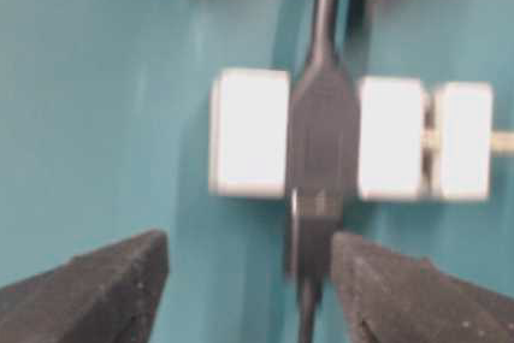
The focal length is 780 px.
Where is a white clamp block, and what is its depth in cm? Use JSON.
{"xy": [462, 102], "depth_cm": 17.8}
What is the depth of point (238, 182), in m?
0.17
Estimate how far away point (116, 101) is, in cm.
18.5
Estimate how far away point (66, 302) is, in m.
0.10
